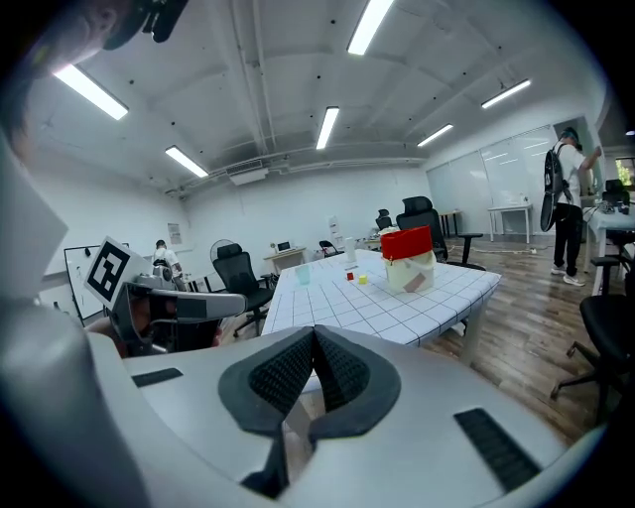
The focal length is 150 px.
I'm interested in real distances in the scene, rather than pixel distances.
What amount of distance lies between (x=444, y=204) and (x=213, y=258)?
753.3 centimetres

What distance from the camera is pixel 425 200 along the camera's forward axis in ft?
4.22

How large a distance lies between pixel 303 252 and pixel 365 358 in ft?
13.62

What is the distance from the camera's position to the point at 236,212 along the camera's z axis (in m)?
3.92

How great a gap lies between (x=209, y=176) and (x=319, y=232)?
3.35 meters

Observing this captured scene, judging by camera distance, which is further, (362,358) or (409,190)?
(409,190)

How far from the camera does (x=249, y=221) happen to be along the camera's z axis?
13.091 feet

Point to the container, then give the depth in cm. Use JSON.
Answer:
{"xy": [407, 257], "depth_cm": 43.6}

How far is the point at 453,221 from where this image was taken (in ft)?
12.52

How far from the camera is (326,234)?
431.7cm

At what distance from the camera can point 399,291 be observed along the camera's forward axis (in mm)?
486

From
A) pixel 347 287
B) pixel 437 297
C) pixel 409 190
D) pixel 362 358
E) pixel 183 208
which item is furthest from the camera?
pixel 409 190

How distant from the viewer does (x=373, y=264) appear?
879mm

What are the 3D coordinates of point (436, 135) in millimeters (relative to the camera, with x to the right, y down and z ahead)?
(3152, -3056, 2712)

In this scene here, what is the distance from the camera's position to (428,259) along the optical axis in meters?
0.43

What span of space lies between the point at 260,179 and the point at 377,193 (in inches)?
142.46

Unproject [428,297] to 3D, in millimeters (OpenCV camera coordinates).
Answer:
(351, 143, 396)

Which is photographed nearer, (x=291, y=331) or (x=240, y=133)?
(x=291, y=331)
